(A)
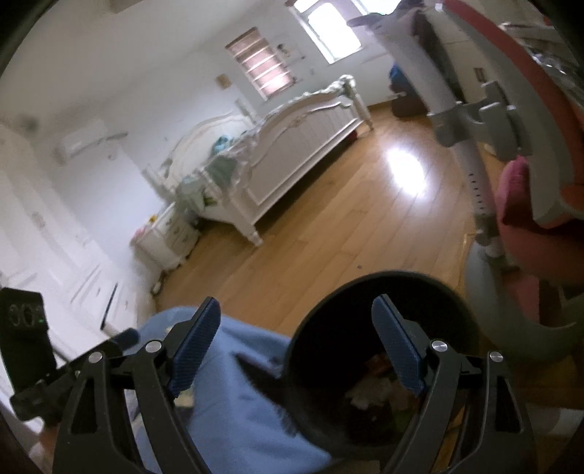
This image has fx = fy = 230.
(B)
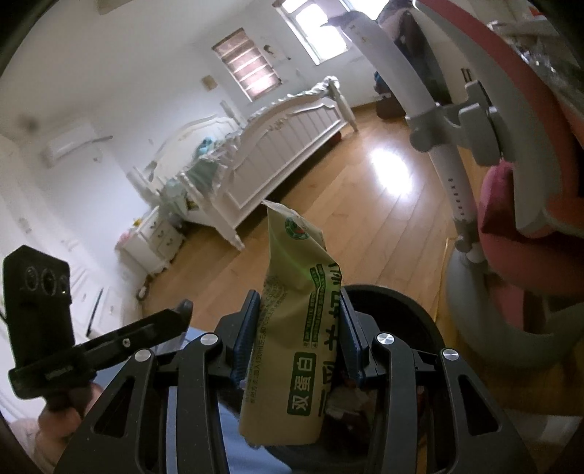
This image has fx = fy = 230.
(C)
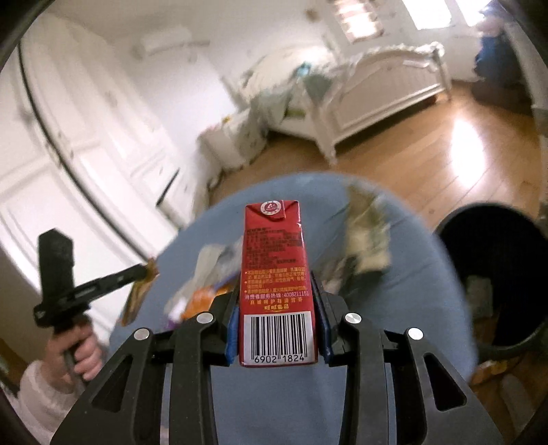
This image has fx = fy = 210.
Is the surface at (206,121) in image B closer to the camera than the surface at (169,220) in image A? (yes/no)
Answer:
no
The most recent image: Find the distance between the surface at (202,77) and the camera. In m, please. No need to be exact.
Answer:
around 2.4 metres
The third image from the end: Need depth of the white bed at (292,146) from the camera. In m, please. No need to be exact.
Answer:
around 1.7 metres
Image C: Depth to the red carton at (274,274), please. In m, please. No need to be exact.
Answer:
around 0.1 metres
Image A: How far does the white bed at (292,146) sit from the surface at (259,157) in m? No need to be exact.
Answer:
around 0.3 metres
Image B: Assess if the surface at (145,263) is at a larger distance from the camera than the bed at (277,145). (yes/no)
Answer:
yes
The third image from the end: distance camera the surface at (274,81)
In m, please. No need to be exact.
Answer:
around 3.3 metres
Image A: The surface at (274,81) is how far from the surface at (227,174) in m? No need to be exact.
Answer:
around 3.0 metres
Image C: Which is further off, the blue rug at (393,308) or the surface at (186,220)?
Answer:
the surface at (186,220)
